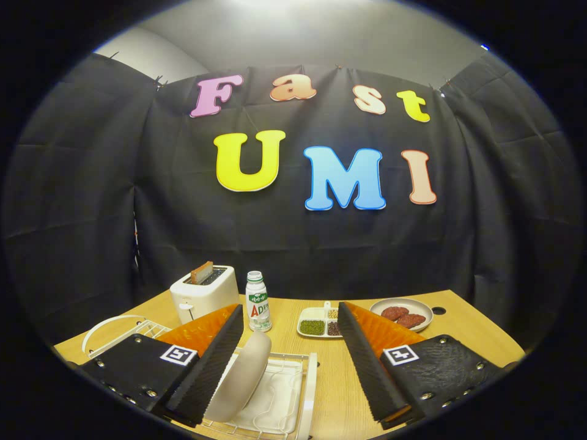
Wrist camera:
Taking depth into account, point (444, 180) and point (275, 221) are eighty-six centimetres apart.
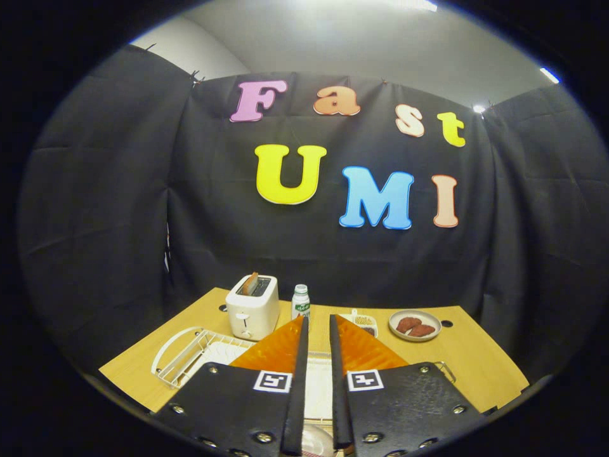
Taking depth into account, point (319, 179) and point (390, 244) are forty-six centimetres apart.
